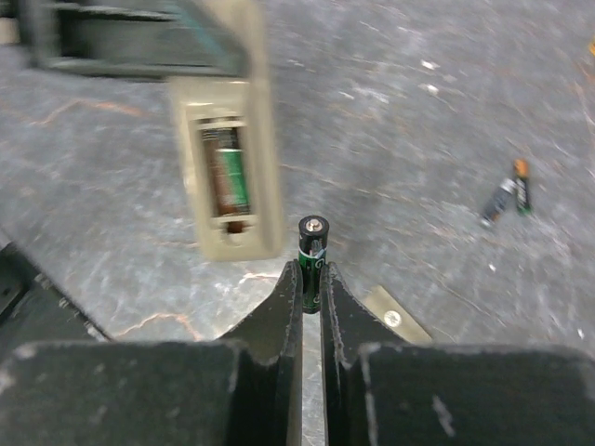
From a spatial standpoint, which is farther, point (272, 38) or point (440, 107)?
point (272, 38)

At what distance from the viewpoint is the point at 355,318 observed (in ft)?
0.300

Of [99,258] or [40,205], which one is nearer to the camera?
[99,258]

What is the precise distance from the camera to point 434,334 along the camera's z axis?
0.287 meters

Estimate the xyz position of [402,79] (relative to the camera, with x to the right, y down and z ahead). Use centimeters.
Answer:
(9.3, -12.7, 35.0)

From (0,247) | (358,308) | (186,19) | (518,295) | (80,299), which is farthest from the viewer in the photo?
(0,247)

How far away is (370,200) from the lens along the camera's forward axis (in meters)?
0.325

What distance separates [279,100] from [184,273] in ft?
0.574

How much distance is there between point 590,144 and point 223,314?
1.046ft

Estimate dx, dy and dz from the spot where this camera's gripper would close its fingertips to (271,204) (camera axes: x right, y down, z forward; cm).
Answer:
(-2.0, -2.7, 6.1)

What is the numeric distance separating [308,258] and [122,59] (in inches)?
4.88

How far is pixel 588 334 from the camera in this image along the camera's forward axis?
26.5 cm

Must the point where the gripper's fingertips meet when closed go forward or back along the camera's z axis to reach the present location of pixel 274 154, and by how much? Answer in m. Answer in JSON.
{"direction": "forward", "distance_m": 0.059}

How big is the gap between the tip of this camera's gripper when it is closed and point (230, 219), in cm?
7.6

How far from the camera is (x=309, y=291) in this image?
134 millimetres

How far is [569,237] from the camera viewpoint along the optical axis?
0.285 m

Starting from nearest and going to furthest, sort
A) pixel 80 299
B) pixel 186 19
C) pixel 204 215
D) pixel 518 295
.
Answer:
pixel 186 19
pixel 204 215
pixel 518 295
pixel 80 299

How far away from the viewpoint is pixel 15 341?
1.150 feet

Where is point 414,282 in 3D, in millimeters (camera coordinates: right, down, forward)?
(89, 45, 300)

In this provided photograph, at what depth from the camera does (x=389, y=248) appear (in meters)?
0.311

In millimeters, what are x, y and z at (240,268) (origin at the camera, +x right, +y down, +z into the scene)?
(-46, 38, 331)

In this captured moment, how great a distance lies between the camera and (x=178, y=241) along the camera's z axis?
1.149ft

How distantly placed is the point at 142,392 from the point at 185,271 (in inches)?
12.59

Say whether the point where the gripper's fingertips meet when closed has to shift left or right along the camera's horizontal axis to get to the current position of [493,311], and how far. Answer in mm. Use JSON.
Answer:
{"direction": "right", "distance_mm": 136}

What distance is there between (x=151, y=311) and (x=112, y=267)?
0.056 meters

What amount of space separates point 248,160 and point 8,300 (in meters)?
0.289

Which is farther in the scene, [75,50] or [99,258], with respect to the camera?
[99,258]
